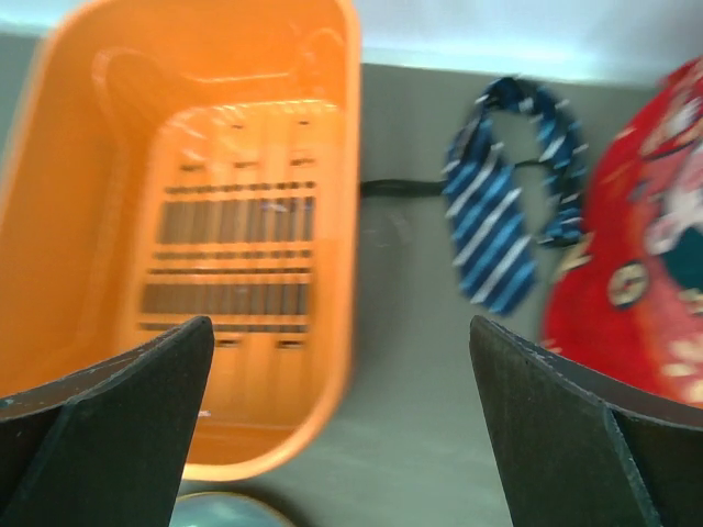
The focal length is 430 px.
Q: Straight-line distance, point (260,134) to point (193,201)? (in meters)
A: It comes to 0.105 meters.
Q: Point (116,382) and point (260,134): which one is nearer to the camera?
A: That's point (116,382).
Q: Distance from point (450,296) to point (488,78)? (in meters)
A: The distance is about 0.259 meters.
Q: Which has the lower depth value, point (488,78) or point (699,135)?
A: Point (699,135) is closer.
